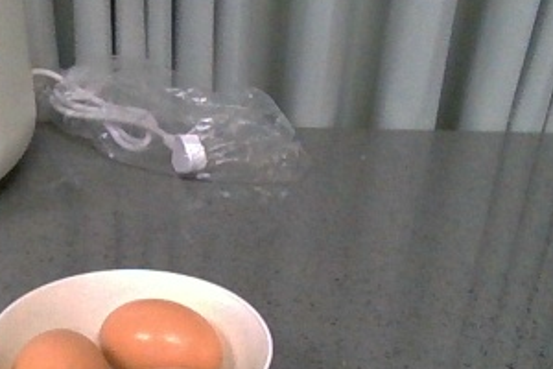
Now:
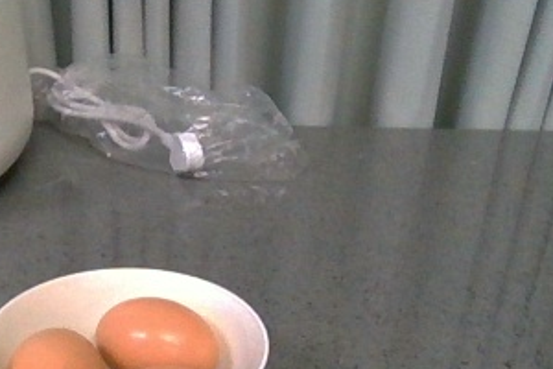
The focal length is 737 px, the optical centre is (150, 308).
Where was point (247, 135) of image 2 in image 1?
[250, 136]
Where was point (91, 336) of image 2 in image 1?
[95, 338]
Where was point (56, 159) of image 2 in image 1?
[58, 160]
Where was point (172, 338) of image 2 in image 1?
[176, 340]
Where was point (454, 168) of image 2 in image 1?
[456, 170]
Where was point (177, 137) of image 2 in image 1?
[180, 138]
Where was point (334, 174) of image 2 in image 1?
[336, 176]
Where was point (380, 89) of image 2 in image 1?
[382, 91]
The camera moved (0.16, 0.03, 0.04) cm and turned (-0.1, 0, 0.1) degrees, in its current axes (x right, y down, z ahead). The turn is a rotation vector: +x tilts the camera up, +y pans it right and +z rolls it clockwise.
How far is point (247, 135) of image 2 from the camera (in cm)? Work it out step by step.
In image 1: (250, 136)
Lens distortion: small
Corrected for the turn = (250, 136) rotated by (0.1, 0, -0.1) degrees = (250, 134)
Shift in x = 250 - 247 = 3 px, too small to triangulate
Depth by eye ≈ 59.5 cm
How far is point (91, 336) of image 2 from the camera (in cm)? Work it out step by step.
In image 1: (95, 338)
Lens distortion: small
Corrected for the turn = (95, 338) rotated by (0.1, 0, -0.1) degrees = (95, 337)
Shift in x = 95 - 91 = 4 px, too small to triangulate
Depth by eye ≈ 34.8 cm
